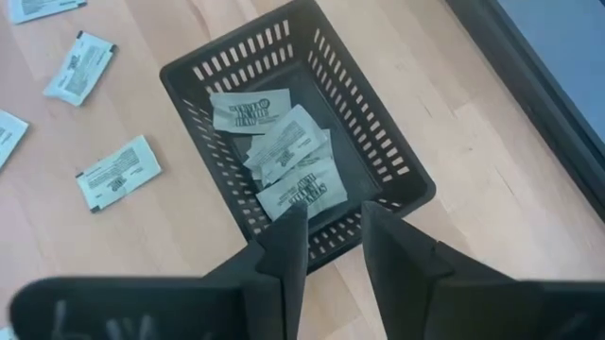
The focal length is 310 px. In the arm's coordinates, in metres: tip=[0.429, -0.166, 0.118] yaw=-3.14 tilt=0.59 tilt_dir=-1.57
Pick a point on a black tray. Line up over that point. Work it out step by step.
Black tray: pixel (285, 51)
Going straight down, the gripper lands at: (316, 232)
Offset right in the picture ≈ -0.024 m
Offset up in the picture ≈ 0.135 m
Picture right, in the arm's axes = (cos(yaw), sin(yaw)) = (cos(-3.14), sin(-3.14)) = (-1.000, -0.002)
Picture up, in the arm's axes = (-sin(yaw), cos(yaw)) = (0.002, -1.000)
Move = offset right × picture right + offset up × picture up = -0.024 × (-1.000, -0.002) + 0.135 × (0.002, -1.000) = (0.024, -0.135) m
Goal = tip + move = (0.429, -0.166) + (0.024, -0.135) = (0.453, -0.301) m
Distance to move = √(0.024² + (-0.135)²) = 0.137 m
Lined up before moving (within 0.02 m)? 0.137 ≥ 0.02, so no
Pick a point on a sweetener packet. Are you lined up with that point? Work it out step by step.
Sweetener packet: pixel (249, 111)
Going straight down, the gripper lands at: (316, 232)
Offset right in the picture ≈ -0.052 m
Offset up in the picture ≈ 0.091 m
Picture right, in the arm's axes = (cos(yaw), sin(yaw)) = (cos(-3.14), sin(-3.14)) = (-1.000, -0.002)
Picture up, in the arm's axes = (-sin(yaw), cos(yaw)) = (0.002, -1.000)
Move = offset right × picture right + offset up × picture up = -0.052 × (-1.000, -0.002) + 0.091 × (0.002, -1.000) = (0.052, -0.091) m
Goal = tip + move = (0.429, -0.166) + (0.052, -0.091) = (0.481, -0.257) m
Distance to move = √(0.052² + (-0.091)²) = 0.105 m
Lined up (within 0.02 m)? 0.105 ≥ 0.02, so no
